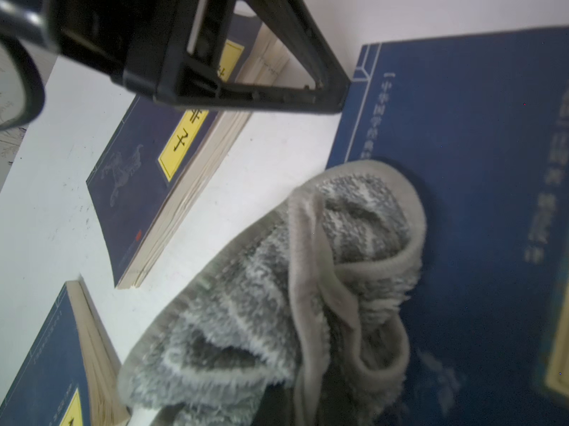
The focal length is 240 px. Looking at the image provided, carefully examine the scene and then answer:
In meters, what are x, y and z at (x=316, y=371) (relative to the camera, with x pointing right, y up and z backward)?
(0.009, -0.040, -0.065)

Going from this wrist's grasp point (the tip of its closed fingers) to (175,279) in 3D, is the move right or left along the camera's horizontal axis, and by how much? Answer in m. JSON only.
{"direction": "left", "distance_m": 0.074}

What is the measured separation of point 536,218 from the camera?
7.0 cm

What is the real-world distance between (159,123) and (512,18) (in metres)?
0.200

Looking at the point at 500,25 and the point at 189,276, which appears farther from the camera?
the point at 189,276

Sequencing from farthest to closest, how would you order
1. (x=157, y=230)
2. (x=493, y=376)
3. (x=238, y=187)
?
1. (x=157, y=230)
2. (x=238, y=187)
3. (x=493, y=376)

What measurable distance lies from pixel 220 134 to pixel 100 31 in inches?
3.08

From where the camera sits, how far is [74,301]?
20.3cm

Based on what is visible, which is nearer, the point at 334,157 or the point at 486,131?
the point at 486,131

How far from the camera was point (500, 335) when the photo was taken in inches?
2.84

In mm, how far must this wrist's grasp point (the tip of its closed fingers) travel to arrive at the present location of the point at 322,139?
87

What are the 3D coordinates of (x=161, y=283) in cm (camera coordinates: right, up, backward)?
(-8.0, -4.3, -16.1)

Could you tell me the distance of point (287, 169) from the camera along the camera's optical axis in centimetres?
12.4

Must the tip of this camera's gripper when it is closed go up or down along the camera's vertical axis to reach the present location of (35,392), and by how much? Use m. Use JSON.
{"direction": "down", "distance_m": 0.087}

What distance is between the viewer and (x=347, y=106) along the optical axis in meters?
0.111

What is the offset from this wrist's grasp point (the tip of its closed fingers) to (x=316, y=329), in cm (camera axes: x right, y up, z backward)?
(0.3, 1.9, 2.7)

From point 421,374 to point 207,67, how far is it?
0.124 meters

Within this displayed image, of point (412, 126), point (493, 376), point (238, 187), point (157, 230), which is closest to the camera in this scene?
point (493, 376)

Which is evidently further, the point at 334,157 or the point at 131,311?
the point at 131,311

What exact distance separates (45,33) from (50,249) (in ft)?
0.898

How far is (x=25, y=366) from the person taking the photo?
0.227 meters

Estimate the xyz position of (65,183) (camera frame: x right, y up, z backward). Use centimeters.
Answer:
(-23.3, 2.9, -26.9)

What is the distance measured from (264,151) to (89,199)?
0.198 metres

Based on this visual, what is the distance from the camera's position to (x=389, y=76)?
0.103m

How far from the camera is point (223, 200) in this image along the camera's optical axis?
0.146 m

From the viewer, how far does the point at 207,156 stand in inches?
5.95

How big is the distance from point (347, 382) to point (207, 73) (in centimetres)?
10.5
